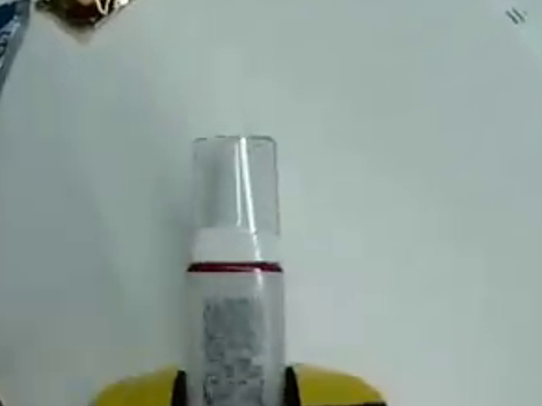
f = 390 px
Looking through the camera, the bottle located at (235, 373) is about 10 centimeters away.
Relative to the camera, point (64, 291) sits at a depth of 15 centimeters.
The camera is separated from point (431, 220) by 18 centimeters.
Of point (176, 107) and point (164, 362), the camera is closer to point (164, 362).
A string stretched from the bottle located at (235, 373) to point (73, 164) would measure 13 centimeters.
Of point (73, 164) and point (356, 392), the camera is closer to point (356, 392).
